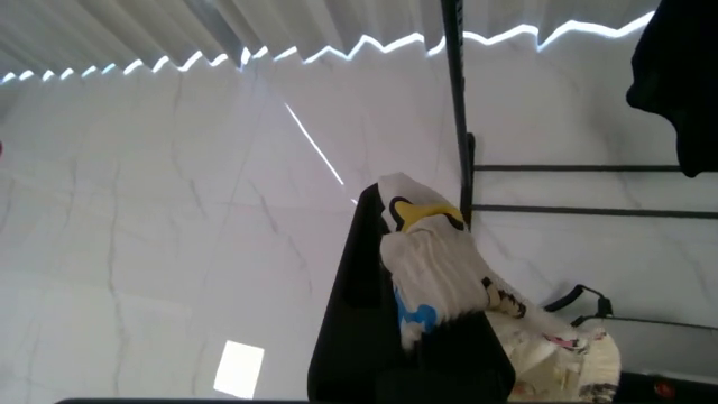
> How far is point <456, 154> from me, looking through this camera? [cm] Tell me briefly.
Point <456, 154> appears at a camera distance of 126 centimetres.
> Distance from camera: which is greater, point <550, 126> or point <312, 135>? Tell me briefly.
Between point <550, 126> and point <312, 135>, the greater distance from the camera belongs to point <312, 135>.
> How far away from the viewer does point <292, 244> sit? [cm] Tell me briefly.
In camera coordinates, point <292, 244> has a depth of 130 centimetres.
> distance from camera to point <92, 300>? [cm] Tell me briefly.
Looking through the camera, point <92, 300> is about 142 centimetres away.
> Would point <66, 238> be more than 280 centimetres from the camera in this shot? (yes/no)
no
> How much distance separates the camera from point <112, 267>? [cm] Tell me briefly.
The range from the camera to point <112, 267> is 146 centimetres.
